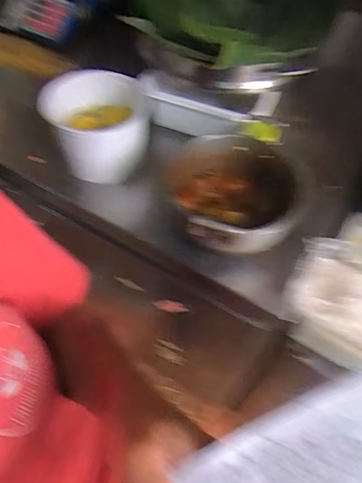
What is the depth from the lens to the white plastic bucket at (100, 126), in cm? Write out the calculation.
Edges: (93, 69), (93, 183)
Actual size across the view ≈ 19.2 cm
Size in the image = 183 - 69 = 114 px
Focal length ≈ 370 px
Distance = focal length * actual size / size in the image = 370 * 19.2 / 114 = 62.3 cm
